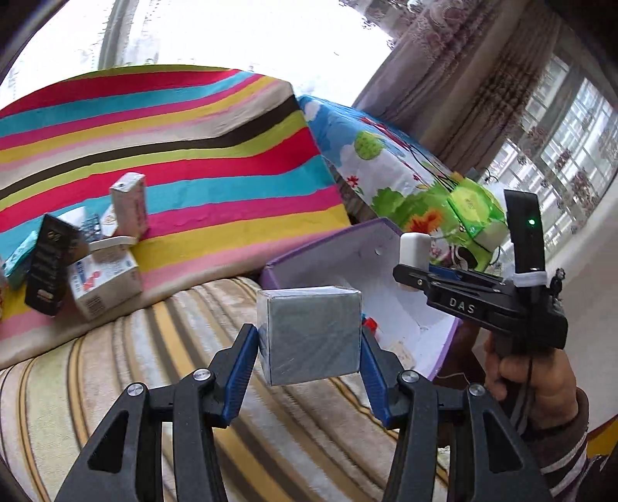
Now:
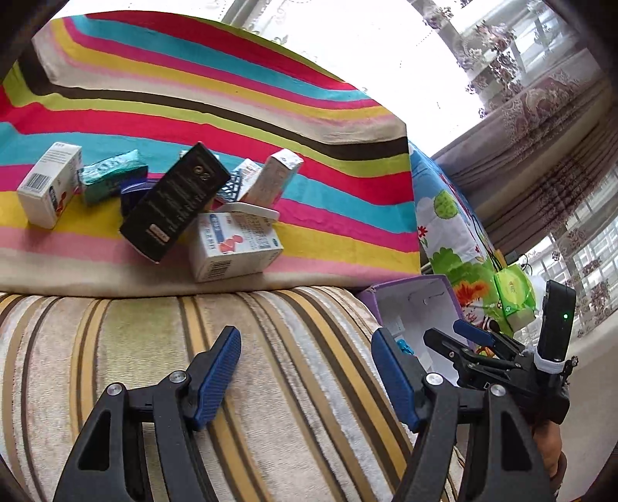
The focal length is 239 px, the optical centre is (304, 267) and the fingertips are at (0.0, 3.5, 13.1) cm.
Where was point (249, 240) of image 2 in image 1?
[106, 271]
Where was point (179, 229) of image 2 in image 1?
[57, 285]
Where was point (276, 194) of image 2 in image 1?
[134, 216]
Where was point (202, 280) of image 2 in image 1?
[91, 317]
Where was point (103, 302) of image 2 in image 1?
[31, 362]
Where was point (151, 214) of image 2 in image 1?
[36, 282]
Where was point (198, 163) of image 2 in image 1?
[49, 230]
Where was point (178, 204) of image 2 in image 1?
[47, 267]
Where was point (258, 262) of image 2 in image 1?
[127, 285]
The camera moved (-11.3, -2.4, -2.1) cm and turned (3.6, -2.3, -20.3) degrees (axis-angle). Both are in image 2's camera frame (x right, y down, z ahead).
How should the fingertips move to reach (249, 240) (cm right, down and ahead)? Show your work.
Same point in image 1: (106, 271)
Lens distortion: too large to triangulate
Depth ~ 17.8 cm
Right of the camera = (x - centre x) * depth / focal length = (249 - 304) * 17.8 / 239 = -4.1 cm
Down from the camera = (y - centre y) * depth / focal length = (240 - 267) * 17.8 / 239 = -2.0 cm
Offset = (right, down, depth) - fingertips = (-4.1, -2.0, 17.8) - (0.0, 3.5, 13.1) = (-4.1, -5.5, 4.7) cm
Between the fingers? no
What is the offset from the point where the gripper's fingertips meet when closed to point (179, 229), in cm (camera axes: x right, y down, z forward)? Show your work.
Same point in image 1: (57, 285)
Lens distortion: too large to triangulate
Depth ~ 14.4 cm
Right of the camera ~ -8.5 cm
Down from the camera ~ -2.6 cm
Offset = (right, down, depth) - fingertips = (-8.5, -2.6, 14.4) - (0.0, 3.5, 13.1) = (-8.5, -6.1, 1.3) cm
Between the fingers? no
